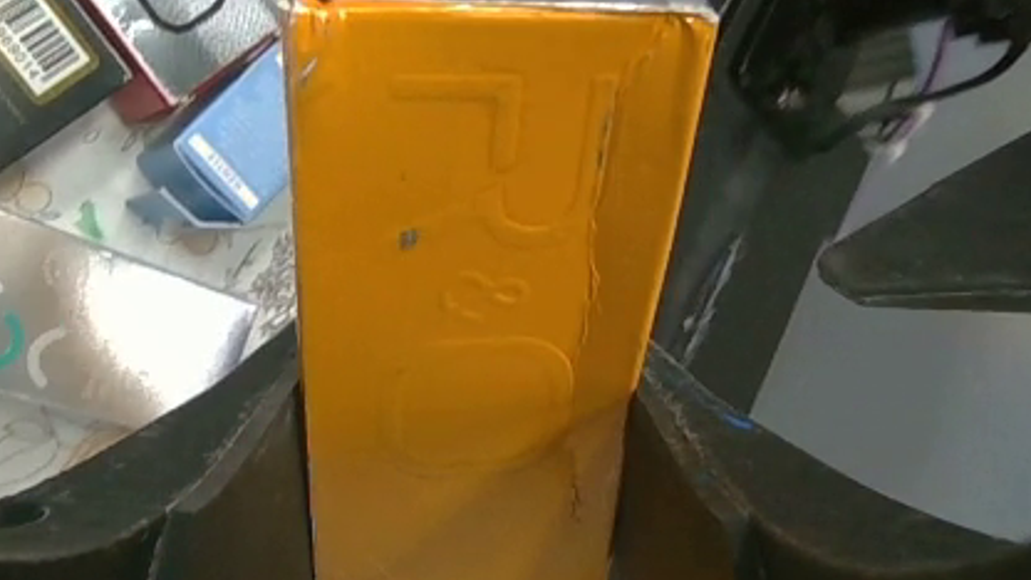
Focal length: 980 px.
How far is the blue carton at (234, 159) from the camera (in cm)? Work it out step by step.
Actual size ≈ 3.5 cm
Edges: (189, 110), (271, 200)
Size in pixels = sqrt((271 - 189)^2 + (200 - 110)^2) = 122 px
Depth = focal length * actual size / size in pixels = 980 * 3.5 / 122 = 28.1 cm
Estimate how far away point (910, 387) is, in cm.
55.7
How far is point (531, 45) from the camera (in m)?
0.09
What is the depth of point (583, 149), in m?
0.10
